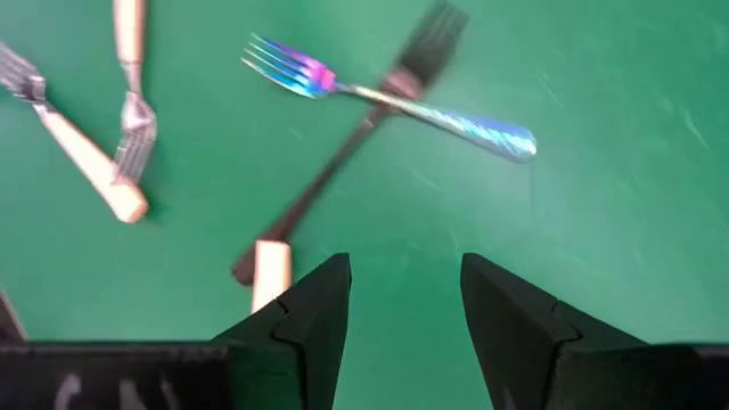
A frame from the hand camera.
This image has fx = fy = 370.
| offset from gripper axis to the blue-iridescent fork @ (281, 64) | 7 cm to the left, 6 cm up. |
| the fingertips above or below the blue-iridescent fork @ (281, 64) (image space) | Below. |
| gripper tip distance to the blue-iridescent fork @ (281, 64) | 19 cm. |
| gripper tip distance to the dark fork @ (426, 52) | 17 cm. |
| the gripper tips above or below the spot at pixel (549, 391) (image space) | Above. |
